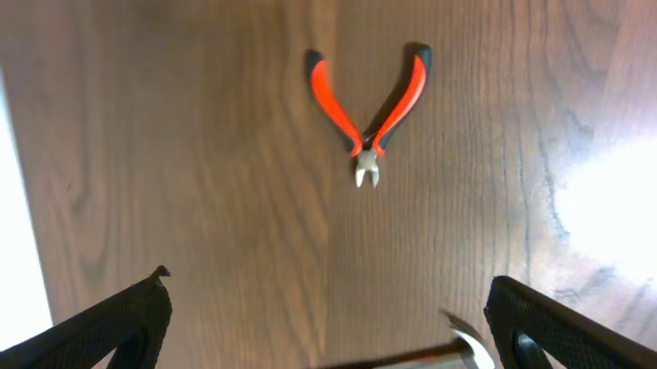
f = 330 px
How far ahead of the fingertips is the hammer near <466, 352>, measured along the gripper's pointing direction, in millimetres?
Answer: 126mm.
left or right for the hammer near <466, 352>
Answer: Right.
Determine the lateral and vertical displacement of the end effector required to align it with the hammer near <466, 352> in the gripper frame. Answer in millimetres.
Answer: 120mm to the right, then 178mm down.
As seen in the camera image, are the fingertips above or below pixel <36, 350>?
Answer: Above.
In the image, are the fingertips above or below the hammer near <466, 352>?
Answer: Above.
